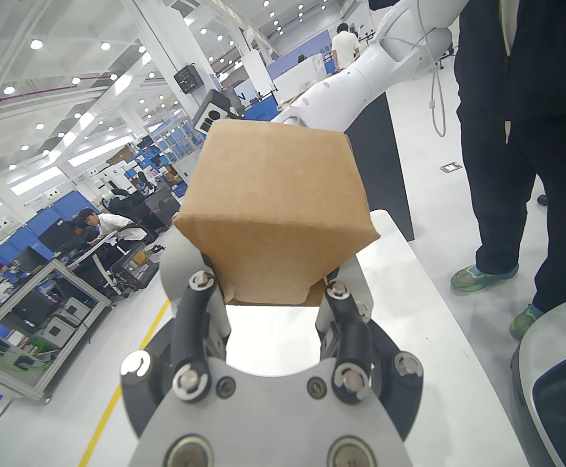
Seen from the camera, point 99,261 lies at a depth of 256.8 centimeters.
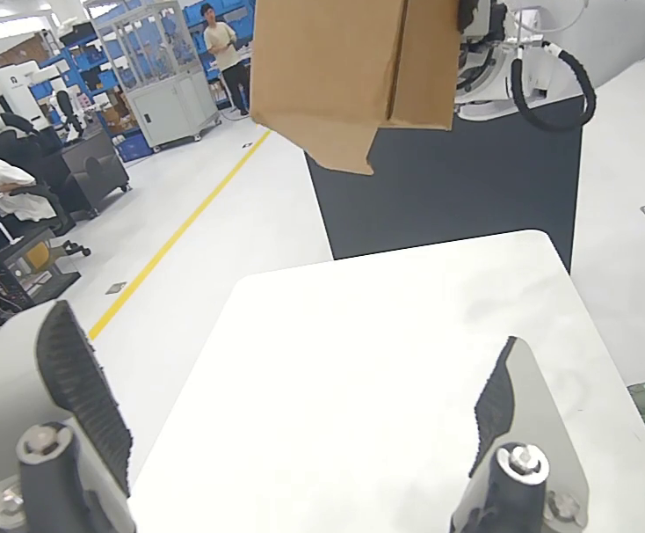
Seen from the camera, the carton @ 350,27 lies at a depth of 19.2 centimeters.
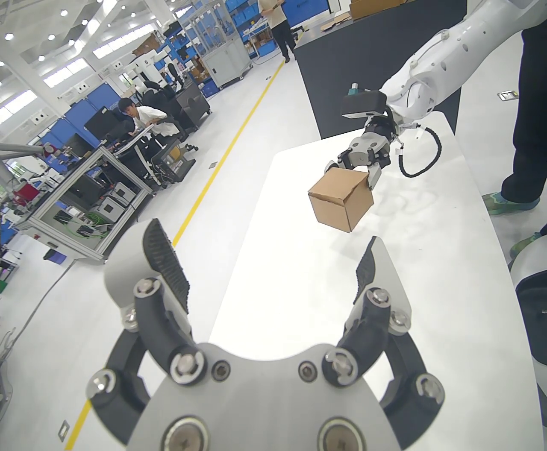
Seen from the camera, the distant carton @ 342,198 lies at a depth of 33.7 centimeters.
